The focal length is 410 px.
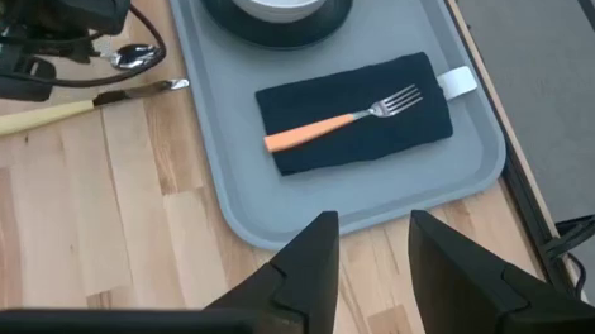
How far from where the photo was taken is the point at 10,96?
0.363 meters

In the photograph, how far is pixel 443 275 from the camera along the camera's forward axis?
0.079m

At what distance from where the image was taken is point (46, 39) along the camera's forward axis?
376 millimetres

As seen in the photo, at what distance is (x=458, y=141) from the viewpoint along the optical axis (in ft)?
1.682

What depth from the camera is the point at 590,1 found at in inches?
69.07

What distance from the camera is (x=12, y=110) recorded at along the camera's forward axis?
0.467 metres

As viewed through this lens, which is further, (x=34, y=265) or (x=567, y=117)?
(x=567, y=117)

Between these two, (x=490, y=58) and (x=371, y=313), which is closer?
(x=371, y=313)

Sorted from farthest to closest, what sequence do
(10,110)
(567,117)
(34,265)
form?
1. (567,117)
2. (10,110)
3. (34,265)

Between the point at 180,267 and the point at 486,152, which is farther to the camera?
the point at 486,152

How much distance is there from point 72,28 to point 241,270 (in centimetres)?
28.0

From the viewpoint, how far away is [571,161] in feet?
4.930

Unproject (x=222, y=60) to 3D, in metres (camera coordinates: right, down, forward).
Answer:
(-0.091, -0.131, 0.509)

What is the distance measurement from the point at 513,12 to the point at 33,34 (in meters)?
1.841

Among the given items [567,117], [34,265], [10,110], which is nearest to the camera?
[34,265]

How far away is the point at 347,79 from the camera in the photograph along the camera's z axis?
0.516m

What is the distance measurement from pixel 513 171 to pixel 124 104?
0.476m

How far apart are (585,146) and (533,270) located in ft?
4.493

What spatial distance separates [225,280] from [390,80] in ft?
1.018

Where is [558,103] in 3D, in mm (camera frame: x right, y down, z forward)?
(1065, -259, 1574)

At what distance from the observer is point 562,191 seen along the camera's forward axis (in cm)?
146.0

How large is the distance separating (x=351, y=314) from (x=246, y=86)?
288mm

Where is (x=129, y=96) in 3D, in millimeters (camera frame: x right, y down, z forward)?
(-190, -80, 483)
